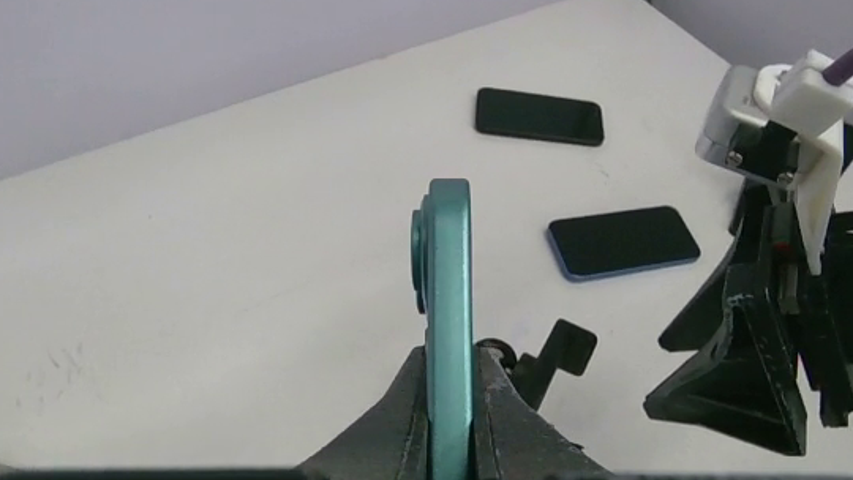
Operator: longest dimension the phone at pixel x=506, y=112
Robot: 14.7 centimeters.
